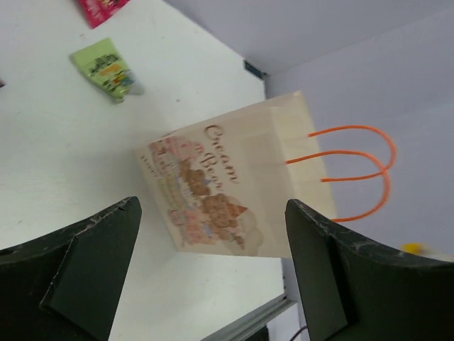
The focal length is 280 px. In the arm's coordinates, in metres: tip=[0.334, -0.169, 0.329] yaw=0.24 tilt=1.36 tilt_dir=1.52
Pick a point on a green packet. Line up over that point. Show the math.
Green packet: at (100, 62)
Spot straight below the gripper: (9, 236)
Error right in the image ≈ 0.059 m
Error up in the image ≈ 0.281 m
Image right, in the arm's axes = (cos(yaw), sin(yaw)) = (cos(0.24), sin(0.24)) = (0.971, 0.238)
Image up, in the arm's axes = (-sin(yaw), cos(yaw)) = (-0.238, 0.971)
Move = error right · image right + error up · image up = 0.059 · (0.971, 0.238) + 0.281 · (-0.238, 0.971) = (-0.010, 0.287) m
Goal = tip + move = (0.334, -0.169) + (-0.010, 0.287) = (0.324, 0.118) m
Length of the move = √((-0.010)² + 0.287²) = 0.287 m
Already lined up (within 0.02 m)? 0.287 ≥ 0.02, so no
